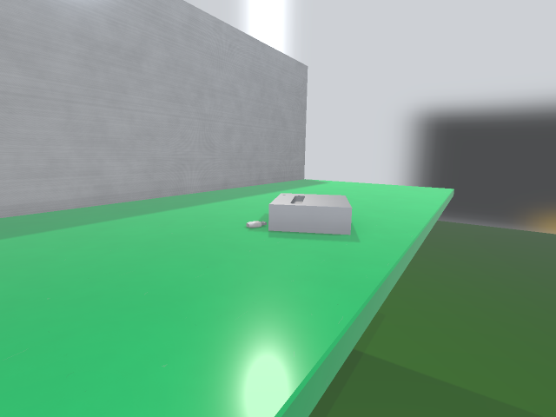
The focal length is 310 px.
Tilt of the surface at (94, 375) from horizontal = 0 degrees
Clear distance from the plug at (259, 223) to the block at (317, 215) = 0.01 m
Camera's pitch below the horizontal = 10 degrees
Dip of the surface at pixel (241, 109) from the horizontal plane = 90 degrees
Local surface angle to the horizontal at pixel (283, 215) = 90 degrees
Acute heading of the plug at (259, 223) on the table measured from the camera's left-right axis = 35 degrees
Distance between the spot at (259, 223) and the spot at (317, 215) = 0.11 m
